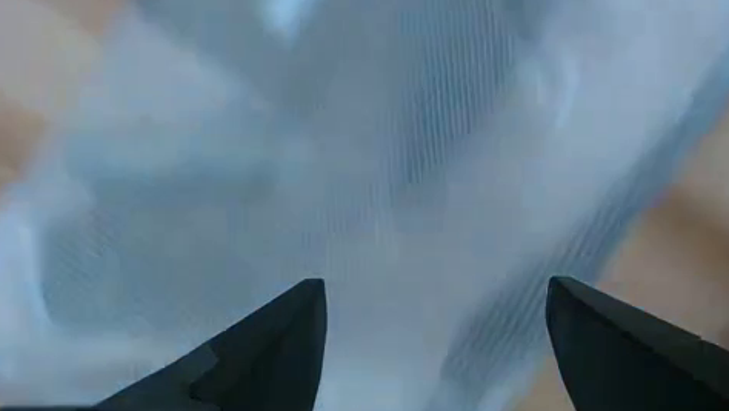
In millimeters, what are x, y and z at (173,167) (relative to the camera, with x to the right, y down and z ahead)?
(-93, -19, 250)

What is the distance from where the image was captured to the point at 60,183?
261mm

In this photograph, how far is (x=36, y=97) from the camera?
25.8 centimetres

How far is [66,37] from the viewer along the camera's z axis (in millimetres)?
251

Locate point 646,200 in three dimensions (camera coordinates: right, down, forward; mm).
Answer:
(127, -2, 216)

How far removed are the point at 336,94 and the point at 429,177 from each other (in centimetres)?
5.8

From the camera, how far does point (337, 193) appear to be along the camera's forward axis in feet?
0.78

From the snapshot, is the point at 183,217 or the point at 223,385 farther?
the point at 183,217

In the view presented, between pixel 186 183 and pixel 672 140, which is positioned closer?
pixel 672 140

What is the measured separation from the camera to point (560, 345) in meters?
0.10

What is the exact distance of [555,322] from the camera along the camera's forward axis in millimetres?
101

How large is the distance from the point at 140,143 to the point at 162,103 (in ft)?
0.07

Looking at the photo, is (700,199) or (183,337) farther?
(183,337)

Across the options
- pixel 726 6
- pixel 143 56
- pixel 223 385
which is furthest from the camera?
pixel 143 56

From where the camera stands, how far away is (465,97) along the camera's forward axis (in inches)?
8.82

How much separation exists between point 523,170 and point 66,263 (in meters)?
0.23

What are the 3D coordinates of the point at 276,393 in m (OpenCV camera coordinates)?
(-0.013, 0.027, 0.072)

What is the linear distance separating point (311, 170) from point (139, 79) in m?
0.09

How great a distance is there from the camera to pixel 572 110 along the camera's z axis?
0.22 m

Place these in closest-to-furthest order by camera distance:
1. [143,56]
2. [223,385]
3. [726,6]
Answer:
[223,385]
[726,6]
[143,56]

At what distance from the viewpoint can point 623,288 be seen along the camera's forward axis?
0.728 ft

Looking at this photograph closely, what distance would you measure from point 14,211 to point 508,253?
0.822ft

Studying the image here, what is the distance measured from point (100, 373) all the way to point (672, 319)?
28.9 cm
